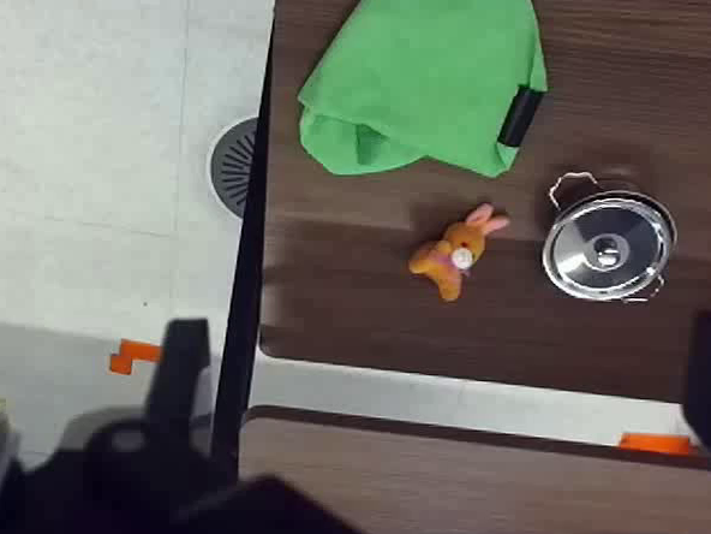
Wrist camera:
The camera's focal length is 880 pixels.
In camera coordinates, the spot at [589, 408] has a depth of 1.82 metres.
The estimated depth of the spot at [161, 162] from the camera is 1.55 metres.
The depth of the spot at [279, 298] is 0.82 metres.
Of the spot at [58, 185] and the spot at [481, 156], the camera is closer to the spot at [481, 156].
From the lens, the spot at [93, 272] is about 1.70 metres away.
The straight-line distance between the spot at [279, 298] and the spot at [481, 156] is 0.24 metres.
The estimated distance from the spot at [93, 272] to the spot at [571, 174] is 1.19 metres.
